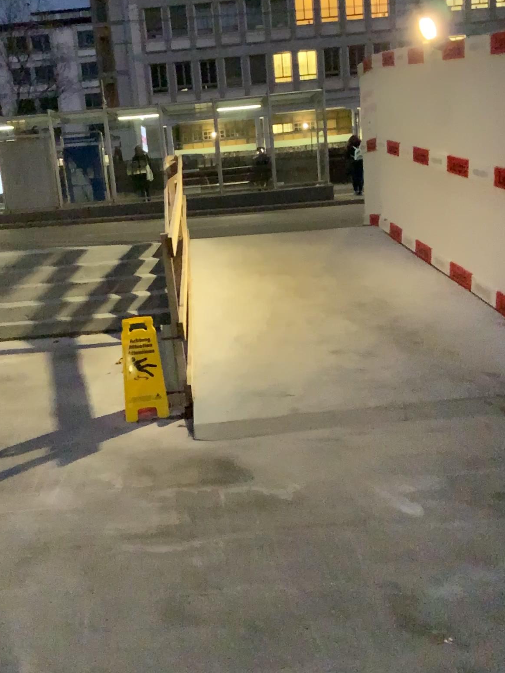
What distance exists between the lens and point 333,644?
2203mm

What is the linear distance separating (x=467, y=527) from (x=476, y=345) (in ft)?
7.64

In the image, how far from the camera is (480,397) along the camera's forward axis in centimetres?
413

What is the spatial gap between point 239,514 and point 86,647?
3.09ft

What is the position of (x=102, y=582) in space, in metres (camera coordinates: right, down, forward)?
(-0.56, 0.92, 2.58)

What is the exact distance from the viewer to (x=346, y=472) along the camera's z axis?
3359 millimetres

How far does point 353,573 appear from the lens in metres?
2.56

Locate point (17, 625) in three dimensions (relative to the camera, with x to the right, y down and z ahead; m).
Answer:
(-0.80, 0.99, 2.38)

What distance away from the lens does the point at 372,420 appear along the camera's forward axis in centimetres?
392

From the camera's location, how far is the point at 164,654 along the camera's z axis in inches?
86.6

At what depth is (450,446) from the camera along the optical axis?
11.7ft

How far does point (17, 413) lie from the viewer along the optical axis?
4559 mm

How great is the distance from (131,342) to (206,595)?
2.27 m

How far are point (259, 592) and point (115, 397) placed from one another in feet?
8.15

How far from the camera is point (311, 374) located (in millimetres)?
4596

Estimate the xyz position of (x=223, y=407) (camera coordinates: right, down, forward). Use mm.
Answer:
(-179, 431, 4181)

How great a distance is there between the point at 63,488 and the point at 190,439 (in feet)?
2.49
